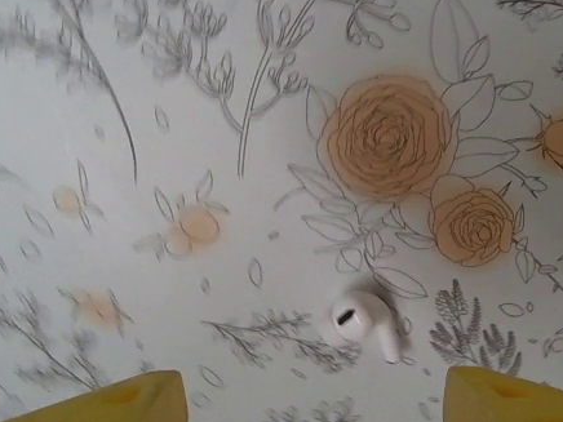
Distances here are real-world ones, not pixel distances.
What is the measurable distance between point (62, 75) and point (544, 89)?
0.467ft

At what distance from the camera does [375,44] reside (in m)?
0.142

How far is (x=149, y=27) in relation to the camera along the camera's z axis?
0.473 feet

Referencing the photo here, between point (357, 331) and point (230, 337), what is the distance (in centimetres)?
4.6

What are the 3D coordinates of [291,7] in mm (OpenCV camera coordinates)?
(3, -57, 140)

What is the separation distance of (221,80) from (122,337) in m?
0.096

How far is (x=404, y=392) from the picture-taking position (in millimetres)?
183

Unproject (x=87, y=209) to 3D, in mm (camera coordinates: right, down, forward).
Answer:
(-62, 0, 164)

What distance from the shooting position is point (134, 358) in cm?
18.3

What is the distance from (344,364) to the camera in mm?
180

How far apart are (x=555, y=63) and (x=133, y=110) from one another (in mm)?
125

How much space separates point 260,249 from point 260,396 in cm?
5.9

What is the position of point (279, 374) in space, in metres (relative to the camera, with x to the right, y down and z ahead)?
(-0.001, 0.059, 0.183)

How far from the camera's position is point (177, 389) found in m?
0.092

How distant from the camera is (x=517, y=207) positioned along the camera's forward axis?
0.157m

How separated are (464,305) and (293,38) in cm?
10.4

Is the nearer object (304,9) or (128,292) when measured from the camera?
(304,9)

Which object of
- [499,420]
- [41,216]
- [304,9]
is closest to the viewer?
[499,420]

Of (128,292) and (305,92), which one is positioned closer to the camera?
(305,92)

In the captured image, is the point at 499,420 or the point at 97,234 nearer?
the point at 499,420

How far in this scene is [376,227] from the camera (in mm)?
162

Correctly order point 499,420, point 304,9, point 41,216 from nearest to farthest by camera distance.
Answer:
point 499,420 → point 304,9 → point 41,216

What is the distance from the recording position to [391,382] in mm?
182
